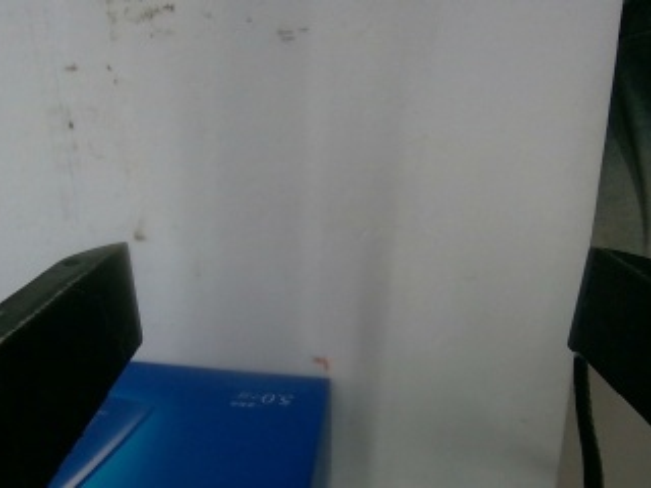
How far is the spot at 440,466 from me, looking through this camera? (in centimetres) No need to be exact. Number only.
29

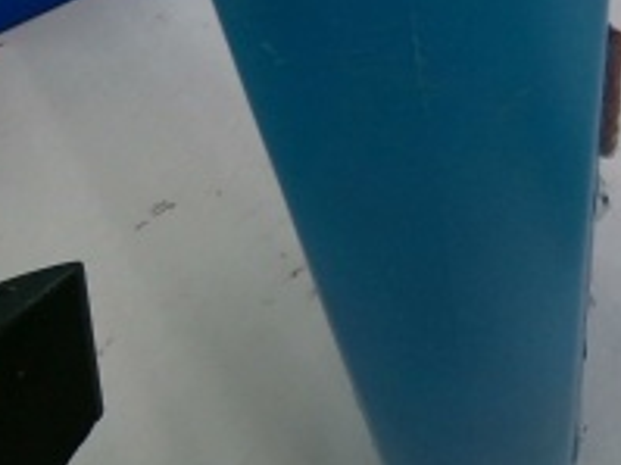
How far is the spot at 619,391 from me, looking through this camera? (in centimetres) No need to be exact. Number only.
16

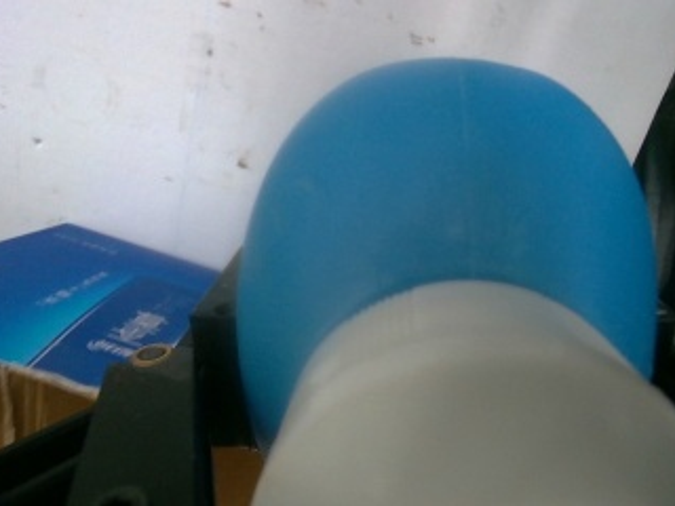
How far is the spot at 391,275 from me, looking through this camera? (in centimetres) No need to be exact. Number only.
8

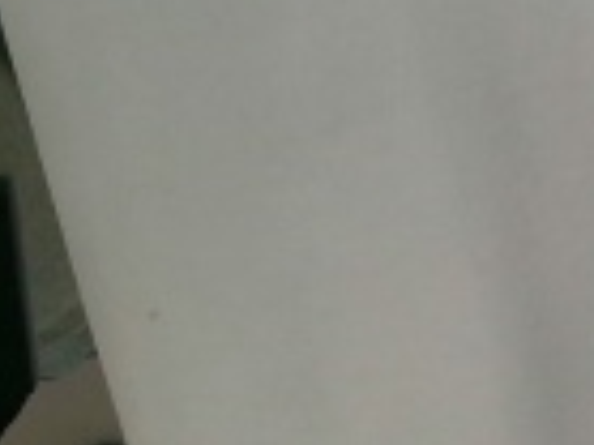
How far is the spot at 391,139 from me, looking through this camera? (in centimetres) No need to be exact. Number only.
25

